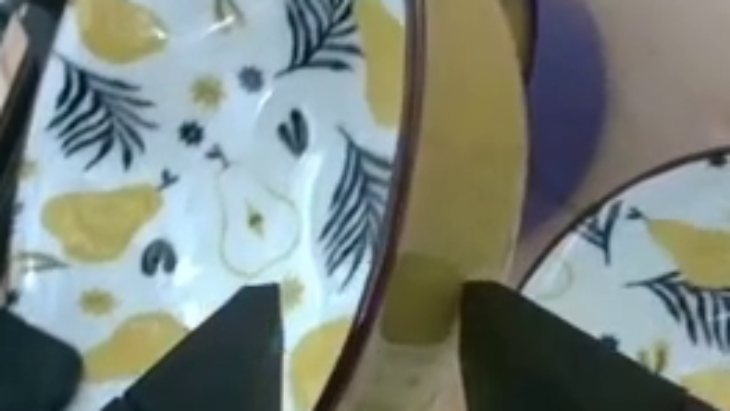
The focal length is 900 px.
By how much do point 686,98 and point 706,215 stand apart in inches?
2.83

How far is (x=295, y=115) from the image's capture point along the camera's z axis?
0.547 feet

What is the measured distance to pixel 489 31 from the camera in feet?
0.35

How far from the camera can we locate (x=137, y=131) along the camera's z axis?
0.580 feet

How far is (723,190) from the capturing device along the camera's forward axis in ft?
0.57

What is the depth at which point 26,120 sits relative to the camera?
59.0cm

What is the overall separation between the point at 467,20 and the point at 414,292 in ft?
0.10

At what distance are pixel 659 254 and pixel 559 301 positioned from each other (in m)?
0.02

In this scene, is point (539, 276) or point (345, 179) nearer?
point (345, 179)

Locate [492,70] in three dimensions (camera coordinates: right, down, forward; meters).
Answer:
(0.015, -0.016, 0.106)

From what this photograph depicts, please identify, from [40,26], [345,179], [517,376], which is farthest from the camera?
[40,26]

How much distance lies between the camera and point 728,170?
168mm

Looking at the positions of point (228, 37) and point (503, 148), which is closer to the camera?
point (503, 148)

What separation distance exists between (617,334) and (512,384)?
0.12 metres

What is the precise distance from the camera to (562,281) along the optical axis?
0.19 m

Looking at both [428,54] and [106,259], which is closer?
[428,54]

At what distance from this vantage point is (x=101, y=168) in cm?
17.7

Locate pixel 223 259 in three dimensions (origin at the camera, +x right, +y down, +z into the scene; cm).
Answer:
(-2.7, 1.0, 16.9)

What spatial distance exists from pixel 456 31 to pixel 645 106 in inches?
6.52

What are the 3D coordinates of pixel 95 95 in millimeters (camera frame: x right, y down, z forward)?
(-54, -22, 177)

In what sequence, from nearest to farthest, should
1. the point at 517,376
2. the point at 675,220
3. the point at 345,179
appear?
the point at 517,376 < the point at 345,179 < the point at 675,220

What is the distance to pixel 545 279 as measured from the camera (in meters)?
0.19
